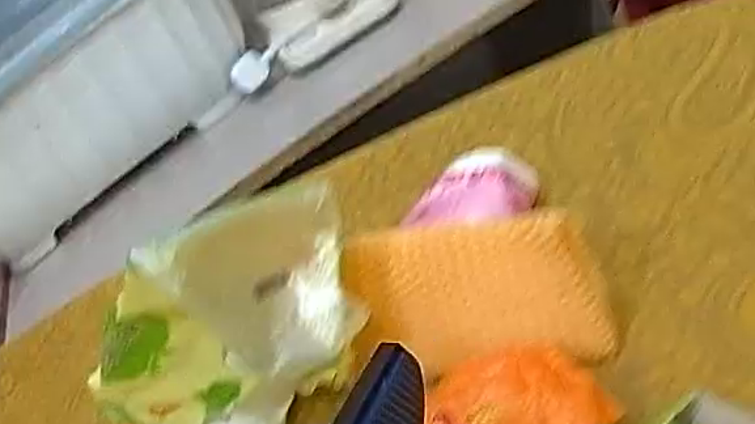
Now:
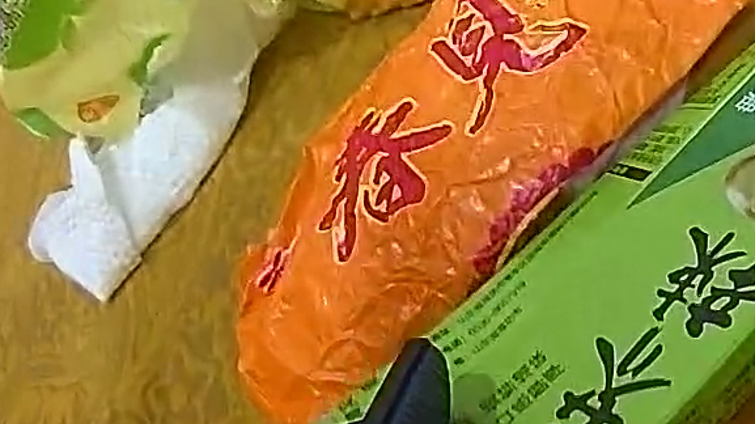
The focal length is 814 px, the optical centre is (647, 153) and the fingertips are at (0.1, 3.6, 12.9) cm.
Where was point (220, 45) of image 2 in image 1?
[269, 397]
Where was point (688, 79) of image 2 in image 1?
out of view
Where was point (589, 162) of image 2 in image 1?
out of view
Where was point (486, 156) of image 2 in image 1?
out of view
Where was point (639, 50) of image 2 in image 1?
out of view
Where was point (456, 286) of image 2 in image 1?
out of view
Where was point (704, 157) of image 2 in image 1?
out of view
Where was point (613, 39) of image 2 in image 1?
out of view
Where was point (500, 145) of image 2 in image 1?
out of view
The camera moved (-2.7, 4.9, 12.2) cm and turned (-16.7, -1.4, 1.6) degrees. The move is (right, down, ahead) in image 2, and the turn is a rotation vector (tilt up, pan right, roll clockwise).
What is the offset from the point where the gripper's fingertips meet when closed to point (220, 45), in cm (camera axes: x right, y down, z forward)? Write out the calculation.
Same point in image 1: (269, 397)
Lens distortion: too large to triangulate
Depth by eye ≈ 23.7 cm
Right of the camera ≈ -13.9 cm
Down from the camera ≈ -3.5 cm
From the fingertips = (right, down, depth) - fingertips = (-13.9, -3.5, 23.7) - (0.1, 3.6, 12.9) = (-14.0, -7.1, 10.8) cm
Is that point where the fingertips would close? no
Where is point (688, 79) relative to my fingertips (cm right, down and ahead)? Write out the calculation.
Same point in image 1: out of view, so can't triangulate
Depth by eye ≈ 17.6 cm
Right of the camera = (x - centre x) · depth / focal length = (688 - 647) · 17.6 / 814 = 0.9 cm
Down from the camera = (y - centre y) · depth / focal length = (79 - 153) · 17.6 / 814 = -1.6 cm
From the fingertips = (right, down, depth) - fingertips = (0.9, -1.6, 17.6) - (0.1, 3.6, 12.9) = (0.8, -5.2, 4.7) cm
Is that point where the fingertips would close? no
